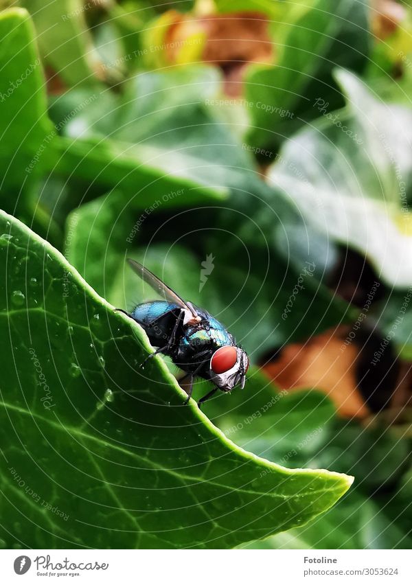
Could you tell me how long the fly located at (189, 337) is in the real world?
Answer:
Estimated 10 mm.
